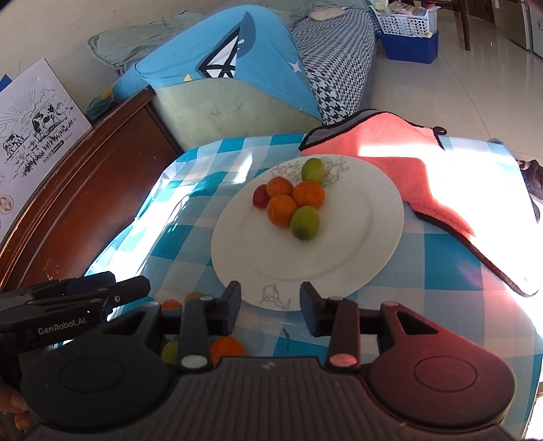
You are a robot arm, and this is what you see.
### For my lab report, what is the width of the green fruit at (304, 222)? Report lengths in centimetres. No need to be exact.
3

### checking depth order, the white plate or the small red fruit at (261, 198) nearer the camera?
white plate

